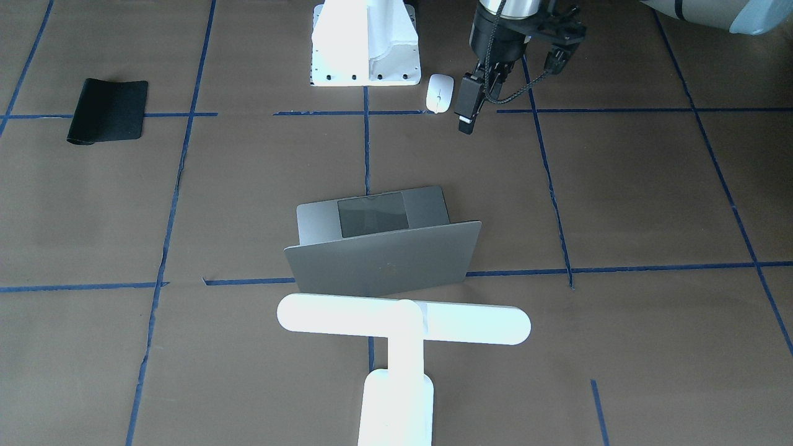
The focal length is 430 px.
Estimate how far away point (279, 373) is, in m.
0.757
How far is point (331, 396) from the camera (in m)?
0.748
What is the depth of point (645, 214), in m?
0.922
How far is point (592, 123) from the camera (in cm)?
101.4
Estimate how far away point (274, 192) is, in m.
0.902
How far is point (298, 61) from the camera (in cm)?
105.7
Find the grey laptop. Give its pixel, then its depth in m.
(397, 243), 0.664 m
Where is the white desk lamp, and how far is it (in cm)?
(397, 404), 42.2 cm
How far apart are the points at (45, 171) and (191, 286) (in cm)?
42.2
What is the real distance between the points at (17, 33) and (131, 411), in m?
0.970
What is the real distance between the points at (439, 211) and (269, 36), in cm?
63.5
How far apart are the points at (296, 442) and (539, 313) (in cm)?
49.4
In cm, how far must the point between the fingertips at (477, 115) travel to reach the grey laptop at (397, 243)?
23.2
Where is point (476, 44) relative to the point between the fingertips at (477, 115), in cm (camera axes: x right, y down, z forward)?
-2.3, -6.1, -11.1
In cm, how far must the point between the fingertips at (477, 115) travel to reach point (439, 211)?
27.2
